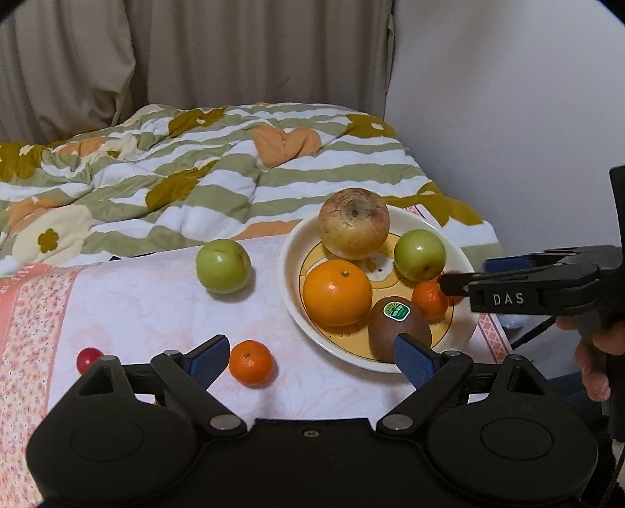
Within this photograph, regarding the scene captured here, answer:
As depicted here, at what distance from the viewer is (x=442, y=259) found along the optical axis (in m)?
0.270

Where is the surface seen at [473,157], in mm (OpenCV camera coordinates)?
(493, -355, 746)

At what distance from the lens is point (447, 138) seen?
0.841 m

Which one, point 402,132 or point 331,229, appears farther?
point 402,132

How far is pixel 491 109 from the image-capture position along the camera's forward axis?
61.0 centimetres

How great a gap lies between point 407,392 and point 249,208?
54.0 centimetres

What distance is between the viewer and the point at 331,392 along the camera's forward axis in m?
0.225

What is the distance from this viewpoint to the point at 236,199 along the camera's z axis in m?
0.621

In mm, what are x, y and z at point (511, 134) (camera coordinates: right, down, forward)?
(528, -367, 575)

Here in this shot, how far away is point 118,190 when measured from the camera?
2.112 ft

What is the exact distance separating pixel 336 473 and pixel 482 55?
38.14 inches

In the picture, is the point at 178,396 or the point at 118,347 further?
the point at 118,347

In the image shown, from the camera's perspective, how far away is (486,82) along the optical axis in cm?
58.9

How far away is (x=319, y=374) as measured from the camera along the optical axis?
23.4 centimetres

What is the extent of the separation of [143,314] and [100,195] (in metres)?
0.609

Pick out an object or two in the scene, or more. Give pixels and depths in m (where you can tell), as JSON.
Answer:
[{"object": "small red fruit", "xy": [88, 360]}, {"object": "green apple", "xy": [223, 266], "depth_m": 0.251}, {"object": "mandarin", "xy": [250, 362], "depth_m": 0.211}, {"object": "striped quilt", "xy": [219, 172], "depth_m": 0.646}]

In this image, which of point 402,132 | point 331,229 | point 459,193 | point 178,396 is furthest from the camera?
point 402,132
